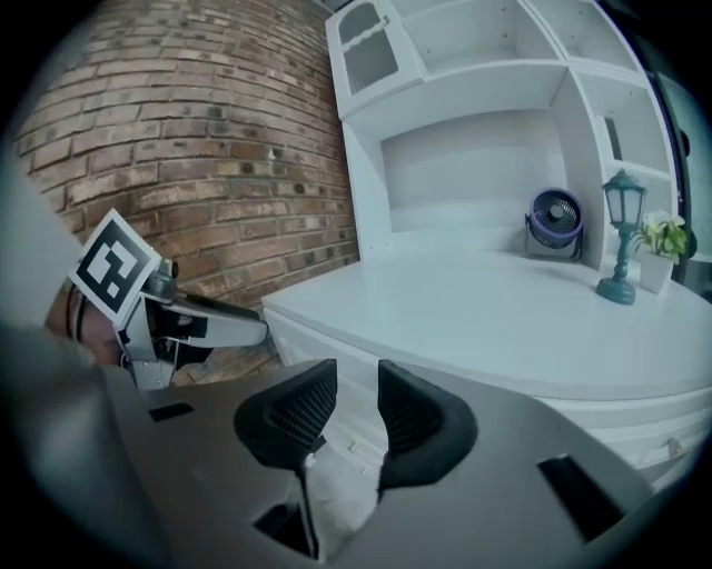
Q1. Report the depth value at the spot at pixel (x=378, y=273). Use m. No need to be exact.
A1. 0.39 meters

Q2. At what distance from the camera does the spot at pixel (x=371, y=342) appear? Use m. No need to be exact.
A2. 0.16 meters

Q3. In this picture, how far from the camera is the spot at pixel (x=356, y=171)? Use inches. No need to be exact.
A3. 21 inches

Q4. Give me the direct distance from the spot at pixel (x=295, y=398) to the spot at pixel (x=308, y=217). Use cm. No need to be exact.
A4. 58 centimeters

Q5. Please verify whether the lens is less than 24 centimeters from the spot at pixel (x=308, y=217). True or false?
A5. false

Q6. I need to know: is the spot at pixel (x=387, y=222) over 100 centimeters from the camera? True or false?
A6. false

